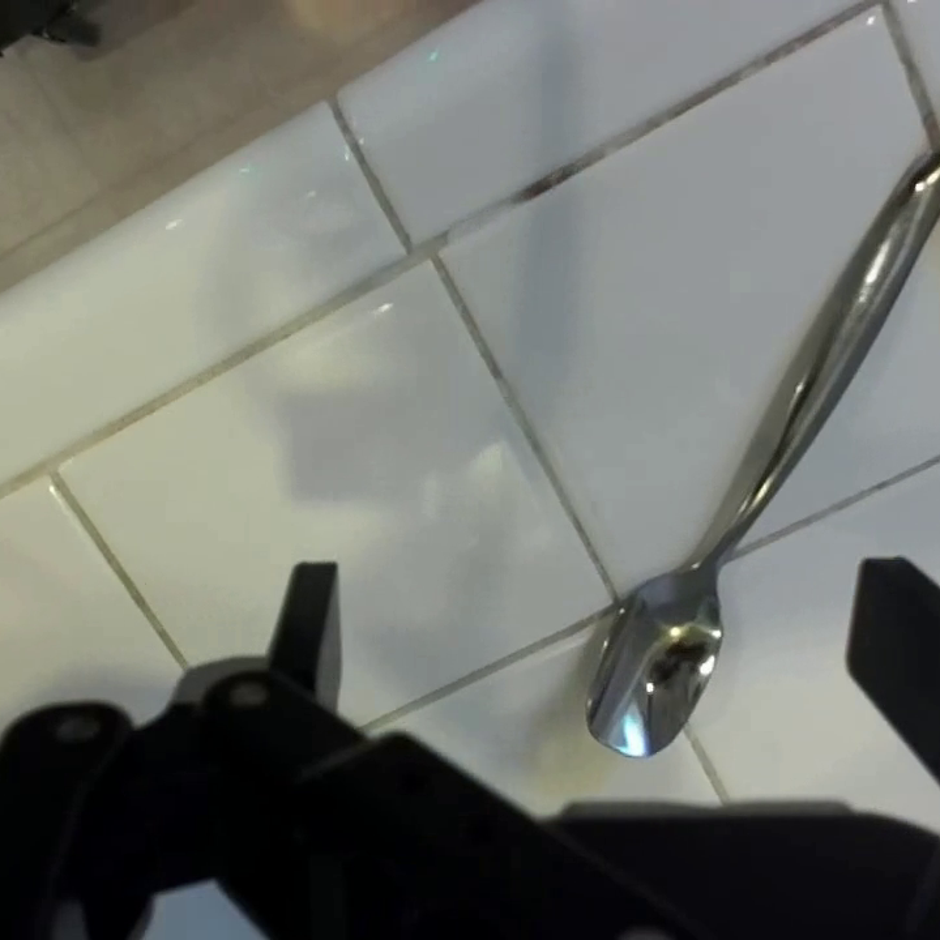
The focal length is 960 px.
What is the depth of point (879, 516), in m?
0.25
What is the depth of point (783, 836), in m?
0.09
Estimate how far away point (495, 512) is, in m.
0.25
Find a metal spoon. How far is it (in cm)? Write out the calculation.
Pixel: (669, 631)
Edge pixels: (612, 746), (888, 197)
Span in the image = sqrt((888 - 612)^2 + (746 - 197)^2) = 614 px
True span ≈ 15.1 cm
Distance = focal length * true span / span in the image = 960 * 15.1 / 614 = 23.6 cm
